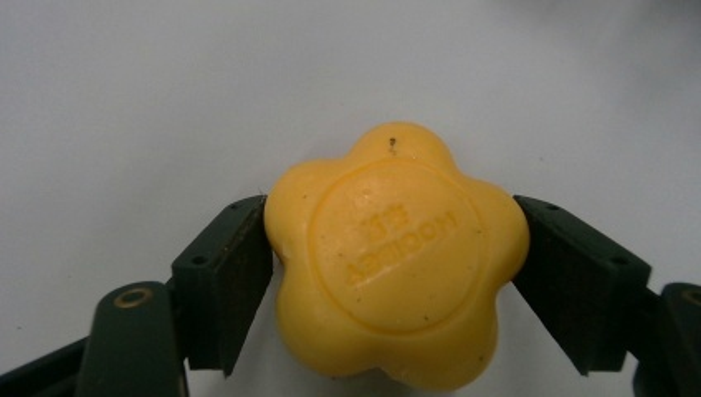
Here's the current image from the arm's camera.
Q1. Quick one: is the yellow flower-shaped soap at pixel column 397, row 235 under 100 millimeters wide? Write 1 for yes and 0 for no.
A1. 1

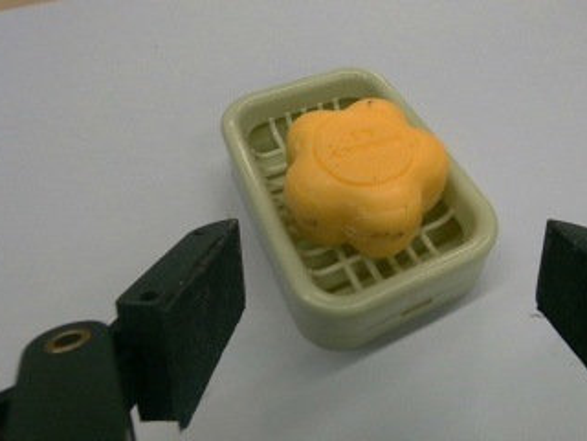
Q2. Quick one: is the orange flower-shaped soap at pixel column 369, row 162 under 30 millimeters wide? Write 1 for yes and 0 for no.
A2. 0

